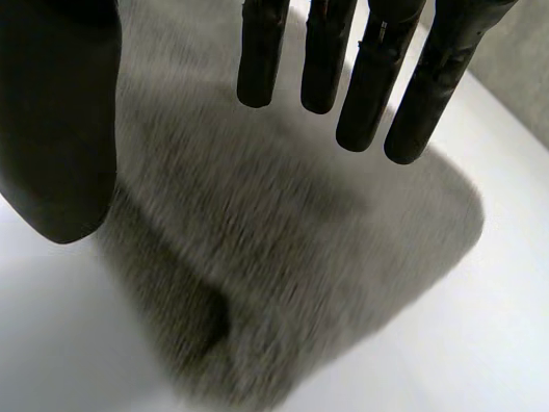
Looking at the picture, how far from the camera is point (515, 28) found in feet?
1.920

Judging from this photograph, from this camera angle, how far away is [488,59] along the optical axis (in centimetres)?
61.7

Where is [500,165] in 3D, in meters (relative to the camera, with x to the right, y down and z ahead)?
(0.244, -0.043, 0.448)

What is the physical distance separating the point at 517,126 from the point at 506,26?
0.475 feet

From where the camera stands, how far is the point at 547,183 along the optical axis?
0.487 metres

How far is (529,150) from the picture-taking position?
54.6 cm

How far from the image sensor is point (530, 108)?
596mm

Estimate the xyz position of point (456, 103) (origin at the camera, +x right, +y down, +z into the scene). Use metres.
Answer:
(0.227, -0.128, 0.514)

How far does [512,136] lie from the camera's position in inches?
21.37

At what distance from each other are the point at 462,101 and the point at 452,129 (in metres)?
0.105

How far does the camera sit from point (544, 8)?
55.9cm

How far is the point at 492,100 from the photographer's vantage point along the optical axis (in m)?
0.602

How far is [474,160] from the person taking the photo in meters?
0.420

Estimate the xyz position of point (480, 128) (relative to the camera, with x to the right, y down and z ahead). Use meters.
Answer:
(0.249, -0.094, 0.500)
